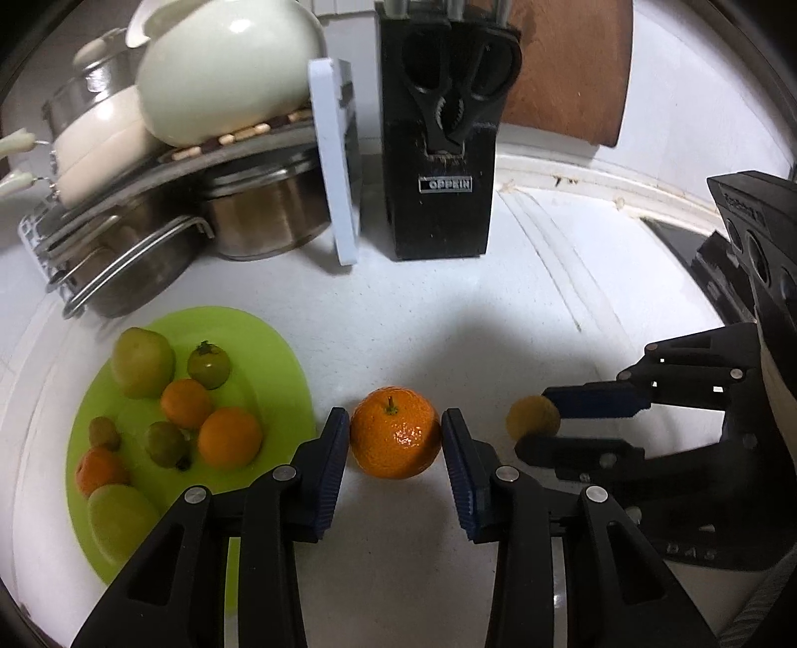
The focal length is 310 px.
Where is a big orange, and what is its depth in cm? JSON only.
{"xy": [396, 432], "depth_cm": 11.1}
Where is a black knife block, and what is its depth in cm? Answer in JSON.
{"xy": [439, 165], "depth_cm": 19.9}
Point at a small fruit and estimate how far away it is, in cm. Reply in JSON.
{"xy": [531, 421], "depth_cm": 12.9}
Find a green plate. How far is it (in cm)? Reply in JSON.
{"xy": [279, 359], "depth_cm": 17.4}
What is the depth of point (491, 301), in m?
0.23
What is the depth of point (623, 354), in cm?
18.9
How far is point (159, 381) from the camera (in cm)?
16.2
